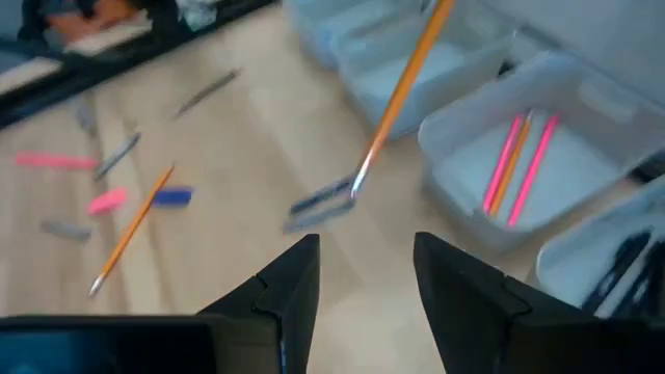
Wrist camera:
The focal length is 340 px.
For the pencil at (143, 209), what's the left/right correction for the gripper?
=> left by 25.7 cm
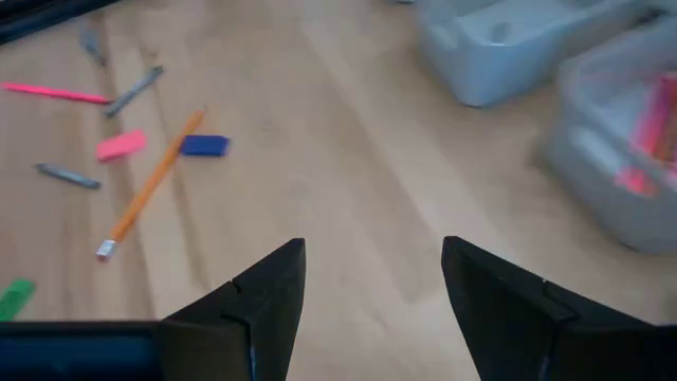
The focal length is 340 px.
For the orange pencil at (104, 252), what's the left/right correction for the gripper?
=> left by 22.3 cm
